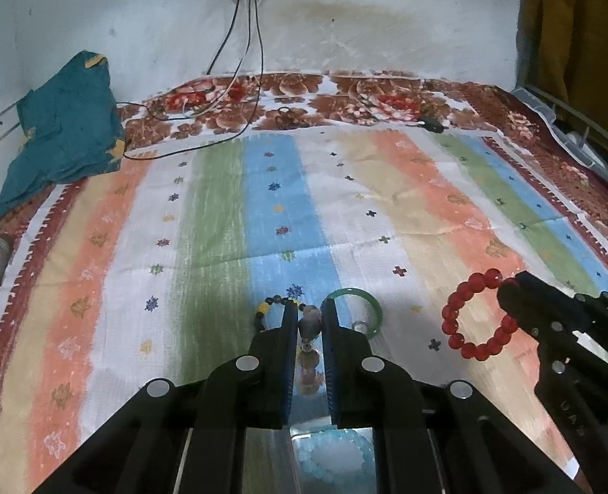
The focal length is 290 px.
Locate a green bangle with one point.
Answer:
(358, 308)

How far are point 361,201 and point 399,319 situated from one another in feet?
0.75

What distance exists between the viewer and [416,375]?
0.899 feet

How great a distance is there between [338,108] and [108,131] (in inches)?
26.60

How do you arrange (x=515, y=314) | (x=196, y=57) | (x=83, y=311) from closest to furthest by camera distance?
1. (x=515, y=314)
2. (x=83, y=311)
3. (x=196, y=57)

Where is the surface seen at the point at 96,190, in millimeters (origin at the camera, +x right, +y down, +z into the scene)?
(-464, -122, 513)

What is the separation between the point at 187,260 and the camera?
0.39 metres

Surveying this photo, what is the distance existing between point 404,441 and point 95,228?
56.1cm

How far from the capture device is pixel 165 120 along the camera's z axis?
719mm

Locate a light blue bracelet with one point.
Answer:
[335,450]

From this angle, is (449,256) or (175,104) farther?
(175,104)

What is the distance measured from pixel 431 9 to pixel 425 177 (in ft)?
2.54

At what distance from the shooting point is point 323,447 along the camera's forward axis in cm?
22.2

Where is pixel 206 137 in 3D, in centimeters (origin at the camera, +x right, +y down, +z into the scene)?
(-24.8, -27.6, 66.4)

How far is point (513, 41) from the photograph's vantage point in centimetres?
76.6

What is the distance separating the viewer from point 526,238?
0.43m

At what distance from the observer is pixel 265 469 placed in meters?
0.20

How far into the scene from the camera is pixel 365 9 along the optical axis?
0.71 m

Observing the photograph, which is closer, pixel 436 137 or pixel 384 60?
pixel 436 137
